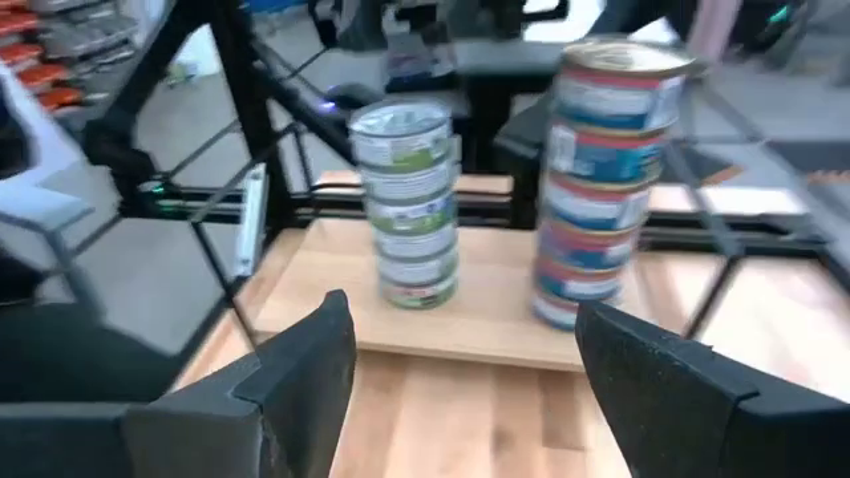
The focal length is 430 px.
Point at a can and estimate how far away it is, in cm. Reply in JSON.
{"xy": [400, 130], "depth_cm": 33.2}
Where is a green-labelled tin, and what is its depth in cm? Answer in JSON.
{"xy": [415, 219], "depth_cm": 37.2}
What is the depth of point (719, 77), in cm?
375.5
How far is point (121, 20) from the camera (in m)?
3.695
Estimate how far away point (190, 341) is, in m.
0.482
